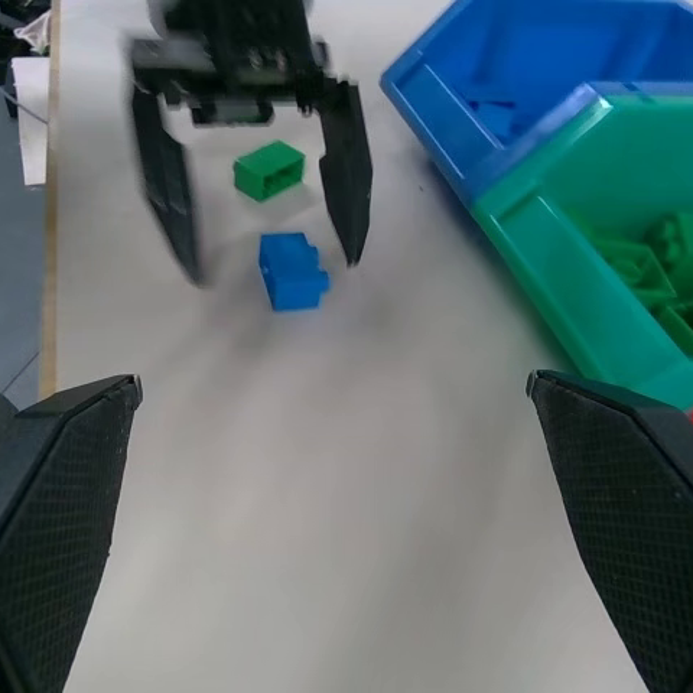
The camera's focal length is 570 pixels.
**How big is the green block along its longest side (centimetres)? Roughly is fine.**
About 4 centimeters.

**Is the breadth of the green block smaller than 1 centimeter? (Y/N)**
N.

